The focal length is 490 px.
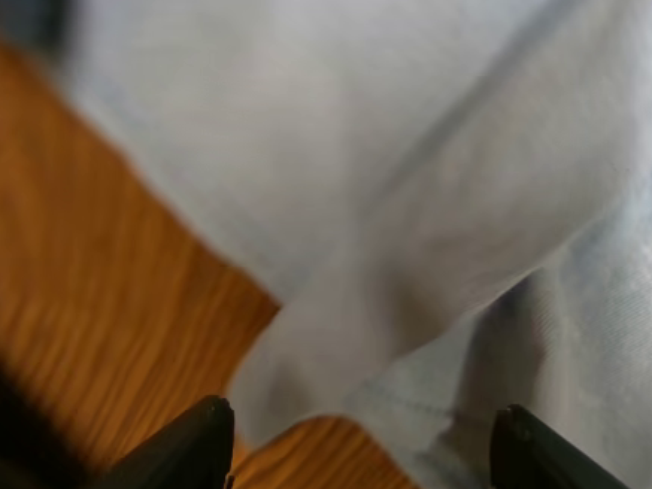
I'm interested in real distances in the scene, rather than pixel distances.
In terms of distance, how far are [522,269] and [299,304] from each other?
6.2 cm

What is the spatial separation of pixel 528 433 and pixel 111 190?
0.142m

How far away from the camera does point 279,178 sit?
0.462 feet

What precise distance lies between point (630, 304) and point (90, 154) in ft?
0.541

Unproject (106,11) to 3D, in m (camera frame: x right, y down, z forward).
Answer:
(-0.063, -0.067, 0.145)

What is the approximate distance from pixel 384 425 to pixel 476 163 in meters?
0.088

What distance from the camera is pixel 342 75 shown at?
4.98 inches

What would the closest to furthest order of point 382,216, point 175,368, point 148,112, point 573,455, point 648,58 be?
1. point 573,455
2. point 648,58
3. point 382,216
4. point 148,112
5. point 175,368

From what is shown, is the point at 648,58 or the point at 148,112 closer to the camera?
the point at 648,58

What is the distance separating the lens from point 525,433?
0.075m

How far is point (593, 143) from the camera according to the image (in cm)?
10.6

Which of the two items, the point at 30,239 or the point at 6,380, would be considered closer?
the point at 30,239

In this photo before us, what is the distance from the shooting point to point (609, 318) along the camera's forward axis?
120 millimetres

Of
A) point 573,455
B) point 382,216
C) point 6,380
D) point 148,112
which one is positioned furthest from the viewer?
point 6,380

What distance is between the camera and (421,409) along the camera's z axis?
0.145m

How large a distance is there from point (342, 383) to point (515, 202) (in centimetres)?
7.3

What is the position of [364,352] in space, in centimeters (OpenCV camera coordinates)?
(1.1, 3.1, 13.8)

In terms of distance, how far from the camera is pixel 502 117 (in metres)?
0.110

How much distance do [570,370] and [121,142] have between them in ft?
0.487

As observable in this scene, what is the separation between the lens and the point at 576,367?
12.6 cm

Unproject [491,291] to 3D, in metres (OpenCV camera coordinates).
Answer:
(0.042, 0.012, 0.118)

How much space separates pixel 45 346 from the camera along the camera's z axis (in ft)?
0.635

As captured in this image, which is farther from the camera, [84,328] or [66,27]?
[84,328]
